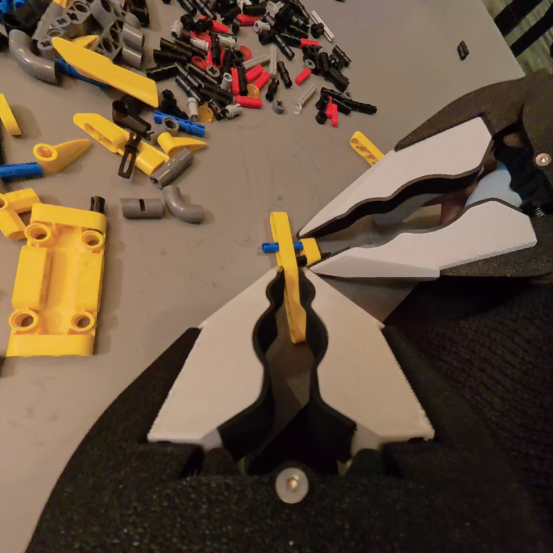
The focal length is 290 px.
Q1. how much further is the surface at <263, 1> than the surface at <56, 37> from the cam
Round it.
A1. Roughly 8 centimetres.

Q2. Distance of the surface at <396, 371> from the lens? Round it.
A2. Roughly 8 centimetres.

Q3. Report the depth value at the surface at <492, 487>. Round it.
A3. Roughly 5 centimetres.

Q4. Give the depth of the surface at <288, 270> relative to the camera. Round it.
A4. Roughly 15 centimetres.

Q5. Say the depth of the surface at <494, 0>. Round it.
A5. Roughly 263 centimetres.

Q6. What depth would a depth sensor at the camera report for the surface at <8, 132>? Round it.
A6. Roughly 13 centimetres.

Q7. Estimate, in the real 3D scene, the distance from the surface at <263, 1> to the surface at <8, 132>. Round it.
A7. Roughly 18 centimetres.

